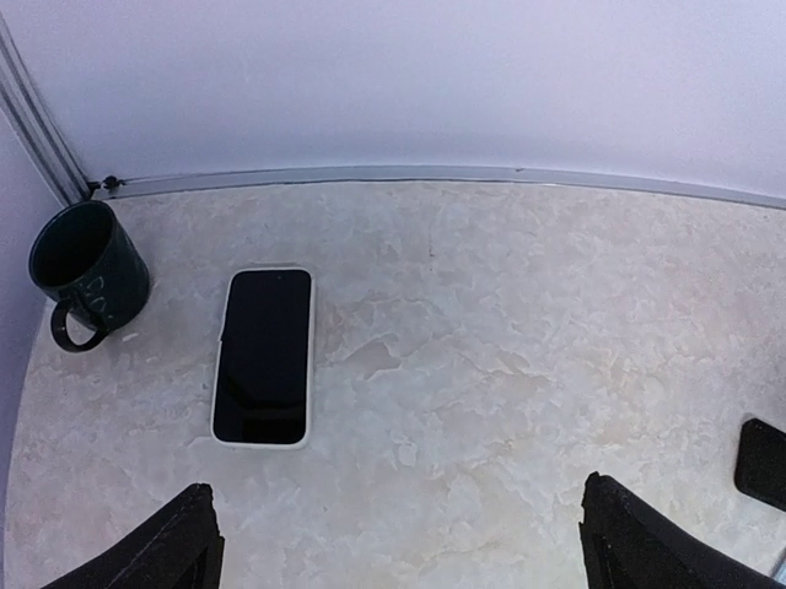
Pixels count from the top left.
<question>how far till the fingertips are even with the phone located at (x=265, y=350)
[cm]</question>
<answer>Close to 21.0cm.</answer>
<question>Does the TCP fall short of the dark mug after 9cm along its heading? Yes or no?</question>
<answer>Yes</answer>
<question>How far apart sideways are the gripper tips and the phone located at (x=265, y=350), and in what direction, in cm?</question>
<answer>Should be 9.9cm to the left.</answer>
